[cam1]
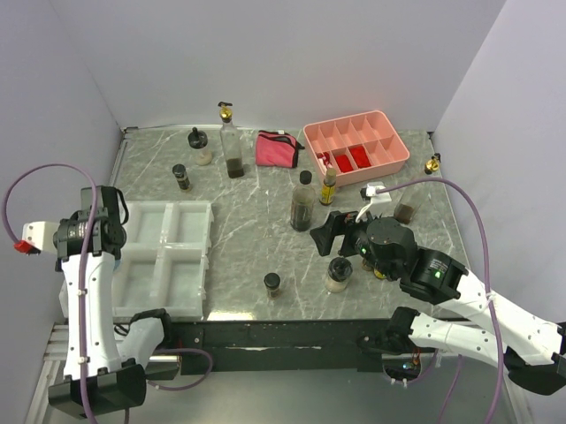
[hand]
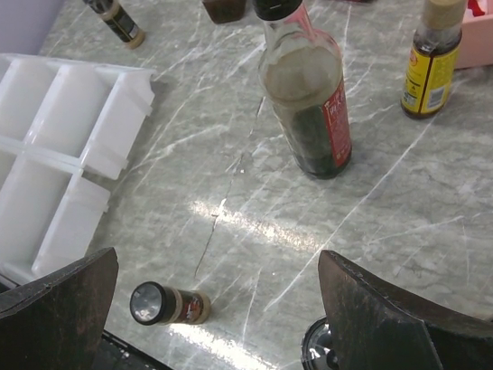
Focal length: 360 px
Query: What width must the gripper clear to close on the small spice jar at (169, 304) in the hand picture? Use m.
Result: 0.036m.
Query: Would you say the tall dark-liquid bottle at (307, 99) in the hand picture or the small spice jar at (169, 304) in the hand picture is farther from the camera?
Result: The small spice jar.
